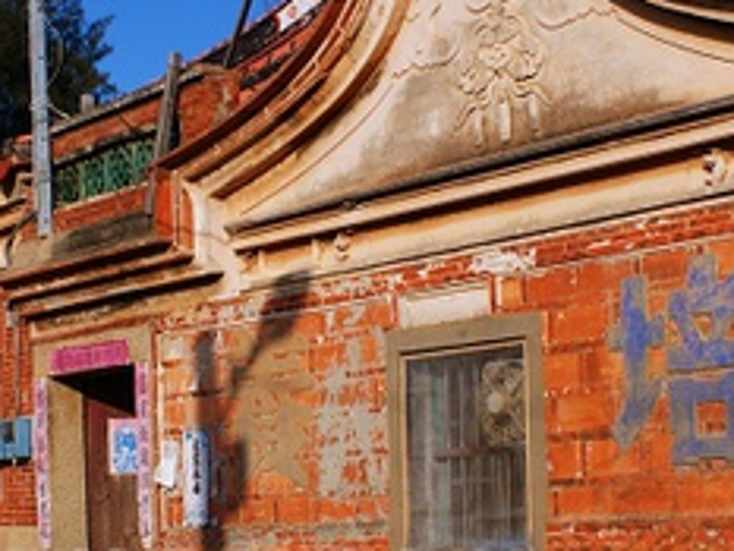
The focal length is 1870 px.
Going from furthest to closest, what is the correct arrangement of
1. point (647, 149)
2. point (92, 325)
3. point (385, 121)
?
point (92, 325) > point (385, 121) > point (647, 149)

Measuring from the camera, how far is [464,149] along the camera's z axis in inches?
425

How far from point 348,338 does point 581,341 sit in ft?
6.75

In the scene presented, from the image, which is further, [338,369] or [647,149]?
[338,369]

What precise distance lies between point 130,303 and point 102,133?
1.56 metres

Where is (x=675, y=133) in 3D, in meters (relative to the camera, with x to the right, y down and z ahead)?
(1.53, -0.70, 9.43)

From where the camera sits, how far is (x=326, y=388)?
38.5ft

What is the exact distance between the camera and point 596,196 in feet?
32.7

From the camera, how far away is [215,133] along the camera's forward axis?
12551 mm

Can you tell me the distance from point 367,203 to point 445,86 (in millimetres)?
921

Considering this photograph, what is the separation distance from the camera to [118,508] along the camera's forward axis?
1450 centimetres

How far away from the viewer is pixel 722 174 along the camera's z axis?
928 centimetres

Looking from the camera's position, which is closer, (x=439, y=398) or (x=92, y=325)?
(x=439, y=398)

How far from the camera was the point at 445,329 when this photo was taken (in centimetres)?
1081

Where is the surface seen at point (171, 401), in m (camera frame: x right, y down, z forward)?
(-1.39, 0.90, 13.25)

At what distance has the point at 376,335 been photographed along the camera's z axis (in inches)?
448

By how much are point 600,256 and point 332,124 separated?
256 centimetres

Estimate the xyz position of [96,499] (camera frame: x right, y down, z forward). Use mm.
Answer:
(-2132, 1762, 14616)

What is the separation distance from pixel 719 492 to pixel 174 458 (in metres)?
4.97

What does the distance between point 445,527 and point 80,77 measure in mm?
36366

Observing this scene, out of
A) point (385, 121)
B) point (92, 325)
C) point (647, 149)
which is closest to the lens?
point (647, 149)

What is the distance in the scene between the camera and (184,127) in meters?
13.7

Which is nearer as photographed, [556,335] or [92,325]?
[556,335]
